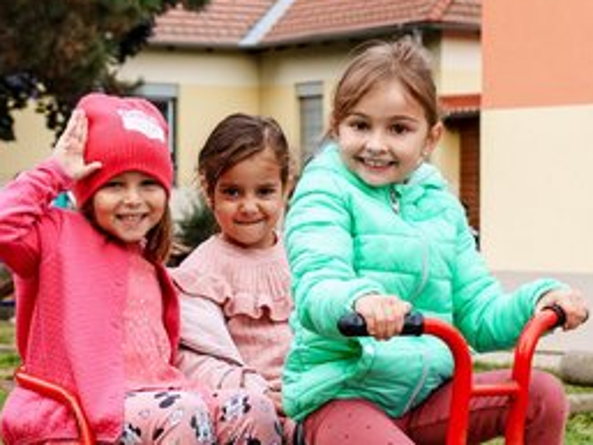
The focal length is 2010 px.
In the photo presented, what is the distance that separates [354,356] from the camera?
505 cm

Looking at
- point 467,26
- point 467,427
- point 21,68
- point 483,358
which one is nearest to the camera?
point 467,427

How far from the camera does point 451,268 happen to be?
530 cm

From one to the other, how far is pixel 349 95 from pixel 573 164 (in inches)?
416

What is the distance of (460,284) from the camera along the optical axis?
17.5ft

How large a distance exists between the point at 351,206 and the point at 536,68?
10.9 m

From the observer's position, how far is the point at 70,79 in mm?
23461

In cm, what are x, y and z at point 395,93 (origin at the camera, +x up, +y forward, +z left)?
(33, 513, -25)

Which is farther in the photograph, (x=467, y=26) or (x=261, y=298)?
(x=467, y=26)

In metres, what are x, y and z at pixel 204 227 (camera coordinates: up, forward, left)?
(-0.05, 23.38, 1.07)

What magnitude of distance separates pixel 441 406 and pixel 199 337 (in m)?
0.95

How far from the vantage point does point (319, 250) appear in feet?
16.3

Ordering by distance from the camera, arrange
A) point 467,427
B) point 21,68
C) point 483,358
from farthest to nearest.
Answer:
point 21,68, point 483,358, point 467,427

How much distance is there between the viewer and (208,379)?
5678mm

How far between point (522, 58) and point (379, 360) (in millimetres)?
11114

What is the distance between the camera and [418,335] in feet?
15.7

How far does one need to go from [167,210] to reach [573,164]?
10.2m

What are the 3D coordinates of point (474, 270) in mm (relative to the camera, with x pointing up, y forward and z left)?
(-129, 5340, -473)

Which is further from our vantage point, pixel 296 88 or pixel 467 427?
pixel 296 88

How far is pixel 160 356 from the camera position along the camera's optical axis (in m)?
5.64

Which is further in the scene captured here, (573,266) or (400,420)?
(573,266)

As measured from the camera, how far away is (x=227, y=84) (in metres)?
37.9

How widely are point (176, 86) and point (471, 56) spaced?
652 cm
